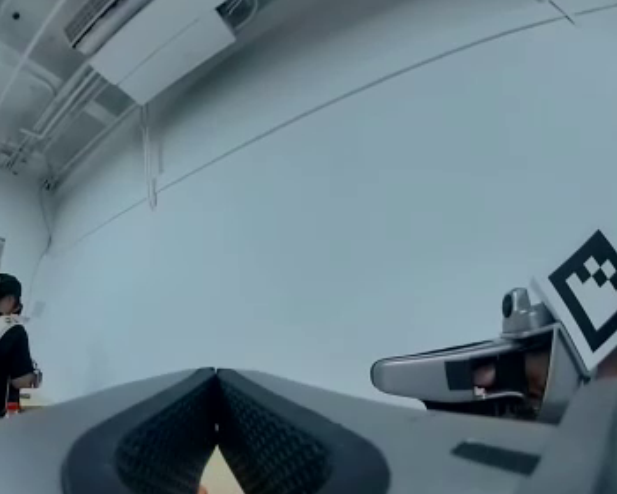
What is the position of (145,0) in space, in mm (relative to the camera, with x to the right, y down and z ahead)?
(-811, -1464, 993)

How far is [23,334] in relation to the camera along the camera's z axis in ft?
2.42

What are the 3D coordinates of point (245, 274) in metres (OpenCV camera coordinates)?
(-0.273, 0.124, 1.165)

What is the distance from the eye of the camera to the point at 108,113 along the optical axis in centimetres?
176.8

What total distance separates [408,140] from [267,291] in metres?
0.87

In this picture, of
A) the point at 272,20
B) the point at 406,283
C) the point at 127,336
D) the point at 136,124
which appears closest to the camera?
the point at 406,283

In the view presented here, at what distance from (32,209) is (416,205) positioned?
11.090 feet

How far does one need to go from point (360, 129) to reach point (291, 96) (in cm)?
47.4

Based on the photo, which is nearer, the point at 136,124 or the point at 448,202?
the point at 448,202

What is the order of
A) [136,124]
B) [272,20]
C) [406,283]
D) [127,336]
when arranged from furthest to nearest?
1. [136,124]
2. [272,20]
3. [127,336]
4. [406,283]

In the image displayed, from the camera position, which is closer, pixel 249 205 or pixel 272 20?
pixel 249 205

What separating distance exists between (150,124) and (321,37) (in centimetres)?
146.8

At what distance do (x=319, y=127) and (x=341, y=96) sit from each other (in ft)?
0.69

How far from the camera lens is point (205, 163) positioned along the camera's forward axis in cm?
143.9

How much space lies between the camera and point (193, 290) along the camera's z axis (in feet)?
4.00

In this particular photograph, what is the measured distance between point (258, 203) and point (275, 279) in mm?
382

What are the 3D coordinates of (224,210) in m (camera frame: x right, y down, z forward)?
(-0.417, -0.186, 1.297)

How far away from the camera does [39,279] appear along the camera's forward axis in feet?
5.73

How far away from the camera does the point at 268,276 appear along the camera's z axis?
113.1 cm

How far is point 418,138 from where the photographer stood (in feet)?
3.62

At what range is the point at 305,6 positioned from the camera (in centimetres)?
159.2

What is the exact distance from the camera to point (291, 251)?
1133mm

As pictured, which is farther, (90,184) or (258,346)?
(90,184)
